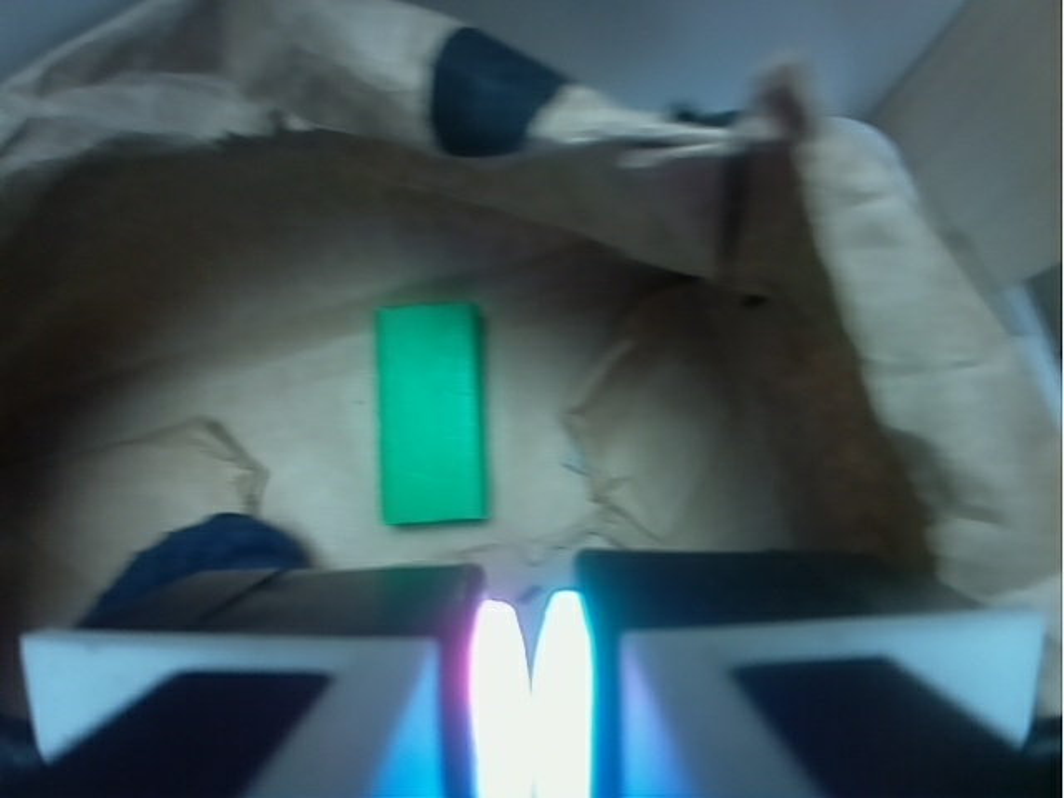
Sanity check: how long is the green block @ [434, 472] really?
Answer:
6.5 cm
So how far away from us is the green block @ [434, 472] in this picture?
Answer:
16.0 cm
What does the green block @ [434, 472] measure across?
Answer:
3.1 cm
